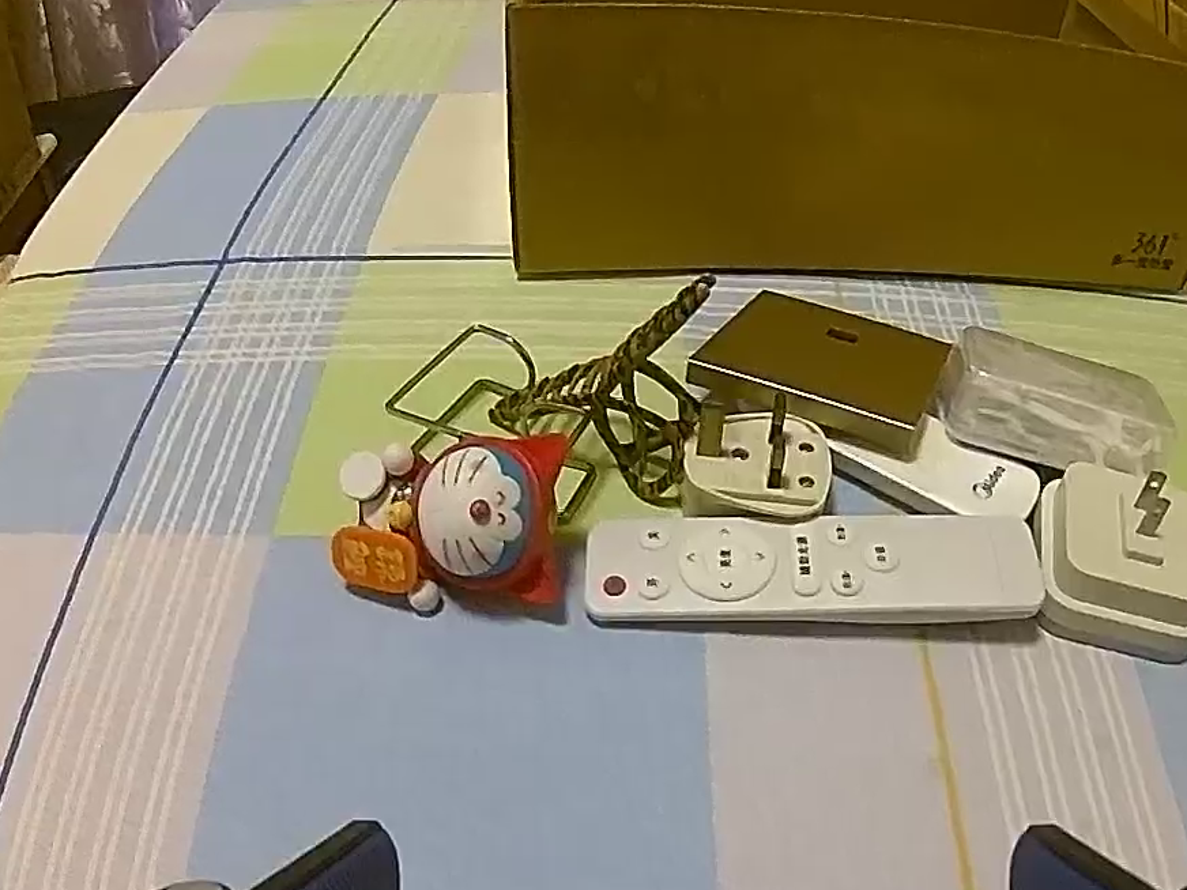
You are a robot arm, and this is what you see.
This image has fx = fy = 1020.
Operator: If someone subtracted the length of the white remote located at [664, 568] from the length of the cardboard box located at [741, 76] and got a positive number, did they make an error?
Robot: no
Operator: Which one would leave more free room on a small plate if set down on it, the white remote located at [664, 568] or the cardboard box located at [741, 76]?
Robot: the white remote
